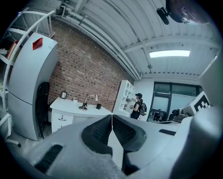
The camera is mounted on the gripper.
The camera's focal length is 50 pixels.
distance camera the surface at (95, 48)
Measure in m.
approx. 1.307 m
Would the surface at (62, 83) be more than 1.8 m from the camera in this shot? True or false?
false
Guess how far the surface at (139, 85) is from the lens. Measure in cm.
approx. 284.4 cm
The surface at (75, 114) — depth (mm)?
approx. 631 mm
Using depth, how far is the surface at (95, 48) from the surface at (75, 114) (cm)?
approx. 170.9 cm
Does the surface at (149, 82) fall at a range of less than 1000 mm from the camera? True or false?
false
